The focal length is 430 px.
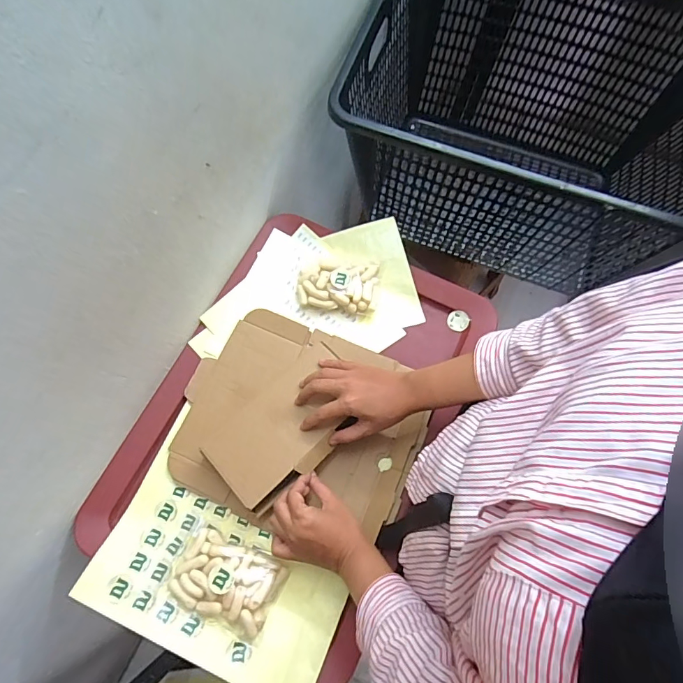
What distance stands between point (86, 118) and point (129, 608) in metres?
0.49

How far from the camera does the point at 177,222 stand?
0.45 m

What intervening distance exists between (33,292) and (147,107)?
0.17m

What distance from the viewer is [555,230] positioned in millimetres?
616

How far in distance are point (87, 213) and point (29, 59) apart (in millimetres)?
110

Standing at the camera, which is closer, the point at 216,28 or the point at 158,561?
the point at 216,28

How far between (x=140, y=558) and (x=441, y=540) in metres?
0.37

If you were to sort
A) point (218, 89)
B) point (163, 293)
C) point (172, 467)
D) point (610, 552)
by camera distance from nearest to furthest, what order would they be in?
1. point (610, 552)
2. point (218, 89)
3. point (163, 293)
4. point (172, 467)

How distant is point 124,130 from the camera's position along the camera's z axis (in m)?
0.34

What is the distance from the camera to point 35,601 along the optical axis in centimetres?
52.8

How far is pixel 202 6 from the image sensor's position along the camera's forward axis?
0.35 meters

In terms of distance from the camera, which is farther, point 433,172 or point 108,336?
point 433,172

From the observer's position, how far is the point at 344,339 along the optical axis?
60.0cm

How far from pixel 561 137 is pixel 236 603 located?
100.9cm

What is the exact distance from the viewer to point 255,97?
1.600 ft

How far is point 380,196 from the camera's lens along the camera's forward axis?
27.86 inches

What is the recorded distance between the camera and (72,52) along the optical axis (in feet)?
0.89

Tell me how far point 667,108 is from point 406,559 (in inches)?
35.56

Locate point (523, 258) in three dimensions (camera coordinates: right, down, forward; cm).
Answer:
(30.4, -13.8, 71.6)

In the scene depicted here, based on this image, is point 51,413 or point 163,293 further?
point 163,293

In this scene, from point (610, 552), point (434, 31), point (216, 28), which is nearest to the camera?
point (610, 552)

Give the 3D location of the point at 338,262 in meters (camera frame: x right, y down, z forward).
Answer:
(-0.004, -0.112, 0.614)

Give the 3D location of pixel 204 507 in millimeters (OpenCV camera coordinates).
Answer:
(-170, 206, 534)
